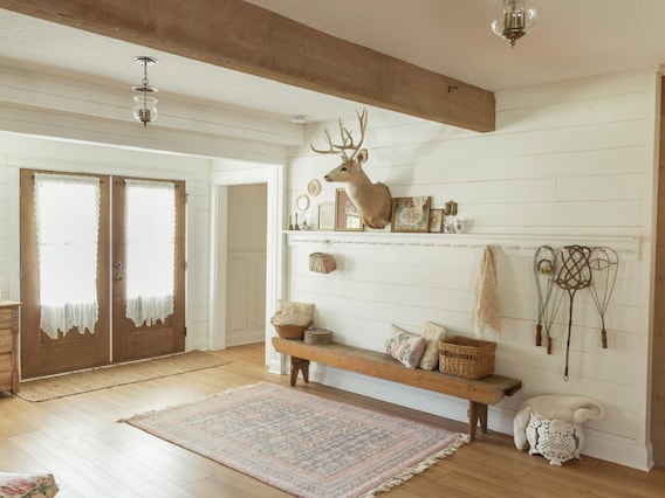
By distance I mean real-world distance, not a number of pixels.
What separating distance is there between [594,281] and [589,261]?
134mm

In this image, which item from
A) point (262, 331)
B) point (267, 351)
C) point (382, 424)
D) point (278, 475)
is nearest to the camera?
point (278, 475)

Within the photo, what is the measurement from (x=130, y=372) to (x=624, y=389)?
4.43 m

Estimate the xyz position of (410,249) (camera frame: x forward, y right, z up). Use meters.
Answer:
(4.79, 0.64, 0.00)

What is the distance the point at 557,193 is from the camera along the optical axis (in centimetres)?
401

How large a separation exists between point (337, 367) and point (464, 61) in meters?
2.73

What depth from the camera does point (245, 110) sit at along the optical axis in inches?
198

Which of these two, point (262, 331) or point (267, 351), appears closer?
point (267, 351)

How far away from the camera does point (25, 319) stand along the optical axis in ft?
17.9

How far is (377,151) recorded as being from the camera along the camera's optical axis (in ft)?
16.6

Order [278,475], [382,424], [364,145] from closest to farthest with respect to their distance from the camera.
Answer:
[278,475]
[382,424]
[364,145]

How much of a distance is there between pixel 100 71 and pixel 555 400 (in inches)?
146

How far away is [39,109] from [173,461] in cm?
259

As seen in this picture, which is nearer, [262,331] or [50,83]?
[50,83]

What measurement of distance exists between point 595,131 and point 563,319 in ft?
4.15

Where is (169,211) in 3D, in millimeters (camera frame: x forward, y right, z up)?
(6563, -1851, 431)

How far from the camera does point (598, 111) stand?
3844 mm

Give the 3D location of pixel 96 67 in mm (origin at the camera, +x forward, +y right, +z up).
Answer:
(3694, -1509, 1164)

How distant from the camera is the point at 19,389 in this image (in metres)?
5.04

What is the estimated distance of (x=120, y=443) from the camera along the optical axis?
12.9 ft

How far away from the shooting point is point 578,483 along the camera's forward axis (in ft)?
11.3

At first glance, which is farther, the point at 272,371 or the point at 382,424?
the point at 272,371

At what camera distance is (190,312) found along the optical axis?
684cm
